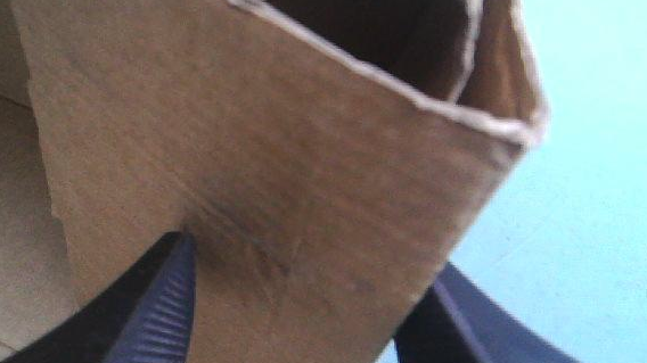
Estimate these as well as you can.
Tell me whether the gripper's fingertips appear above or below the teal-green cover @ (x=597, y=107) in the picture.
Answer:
Below.
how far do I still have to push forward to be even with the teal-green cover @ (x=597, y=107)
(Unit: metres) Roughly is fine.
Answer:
0.21 metres.
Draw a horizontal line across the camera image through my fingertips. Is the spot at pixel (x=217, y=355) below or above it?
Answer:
Below.
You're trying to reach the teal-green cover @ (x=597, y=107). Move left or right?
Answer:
Right.
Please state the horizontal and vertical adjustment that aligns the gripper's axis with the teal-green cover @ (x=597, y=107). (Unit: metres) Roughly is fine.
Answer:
Right 0.18 metres, then down 0.03 metres.
